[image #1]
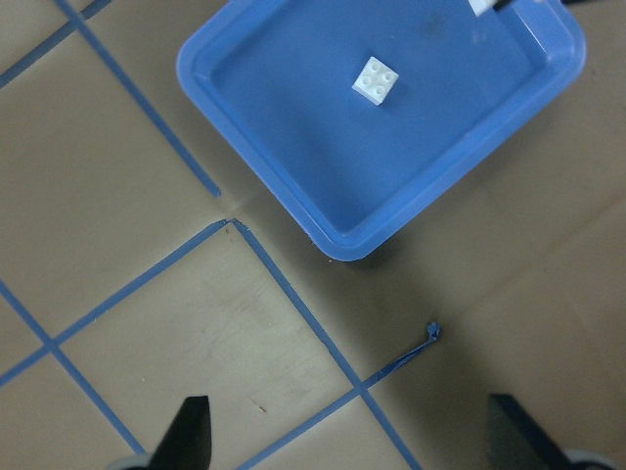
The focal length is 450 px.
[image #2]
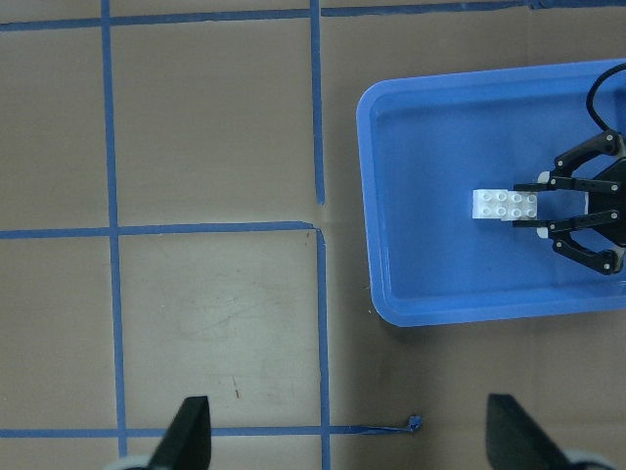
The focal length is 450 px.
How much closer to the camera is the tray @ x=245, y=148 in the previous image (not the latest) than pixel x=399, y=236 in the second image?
8.7 centimetres.
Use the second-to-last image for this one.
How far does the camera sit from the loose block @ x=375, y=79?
~45.1 centimetres.
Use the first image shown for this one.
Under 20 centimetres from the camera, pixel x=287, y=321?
No.
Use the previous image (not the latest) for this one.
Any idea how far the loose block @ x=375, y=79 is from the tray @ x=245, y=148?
~14.7 centimetres.
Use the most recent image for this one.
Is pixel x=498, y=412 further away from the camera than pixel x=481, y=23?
No.
